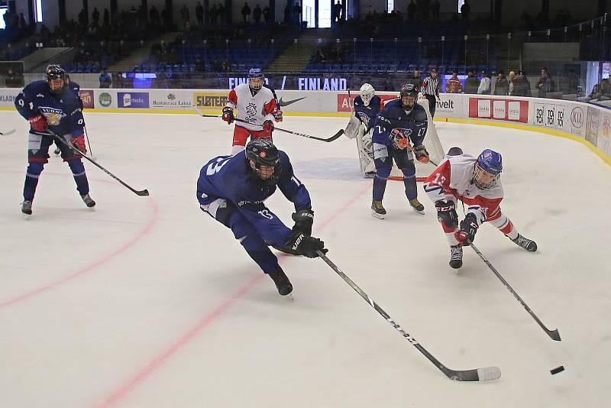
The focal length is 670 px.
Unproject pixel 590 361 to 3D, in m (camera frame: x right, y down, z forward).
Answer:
(1.37, 0.76, 3.23)

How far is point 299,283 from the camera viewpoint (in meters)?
4.39

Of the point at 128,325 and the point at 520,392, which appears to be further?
the point at 128,325

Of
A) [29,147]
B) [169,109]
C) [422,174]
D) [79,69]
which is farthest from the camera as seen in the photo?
[79,69]

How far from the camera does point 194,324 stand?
372cm

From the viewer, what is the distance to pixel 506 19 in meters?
22.4

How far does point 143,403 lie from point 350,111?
546 inches

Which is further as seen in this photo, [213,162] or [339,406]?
[213,162]

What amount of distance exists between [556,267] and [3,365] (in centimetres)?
353

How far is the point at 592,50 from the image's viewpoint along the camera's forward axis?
40.2 ft

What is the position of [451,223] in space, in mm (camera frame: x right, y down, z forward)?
(951, 127, 4367)

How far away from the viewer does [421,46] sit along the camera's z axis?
17.8m

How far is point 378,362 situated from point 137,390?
3.71ft

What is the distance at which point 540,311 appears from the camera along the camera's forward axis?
3.88 meters

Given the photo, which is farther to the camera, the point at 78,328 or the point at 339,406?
the point at 78,328

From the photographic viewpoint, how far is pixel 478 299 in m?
4.07

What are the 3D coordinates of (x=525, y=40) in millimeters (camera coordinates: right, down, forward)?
(4905, -3659, 15008)

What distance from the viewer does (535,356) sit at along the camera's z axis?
3.30m

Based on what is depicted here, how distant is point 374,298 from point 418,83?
1178cm

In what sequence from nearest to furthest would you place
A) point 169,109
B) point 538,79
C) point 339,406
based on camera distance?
1. point 339,406
2. point 538,79
3. point 169,109

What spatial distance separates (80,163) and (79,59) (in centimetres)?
1667

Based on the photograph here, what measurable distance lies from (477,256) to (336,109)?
39.1 ft

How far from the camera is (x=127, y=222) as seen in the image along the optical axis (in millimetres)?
6012
